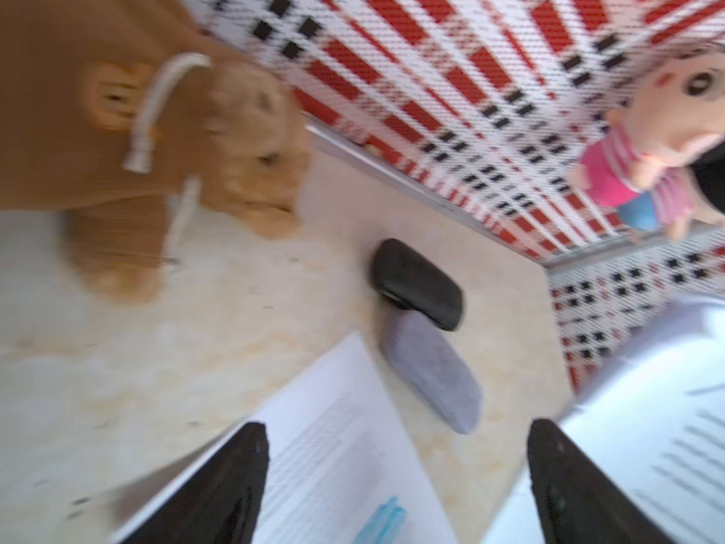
Sharing only one half of the picture, right or left, which half would mostly show the brown teddy bear?
Left
For 'the gripper does not have the brown teddy bear on its ___ side' to be accurate in the camera view, which word goes in the blank, right or left?
Right
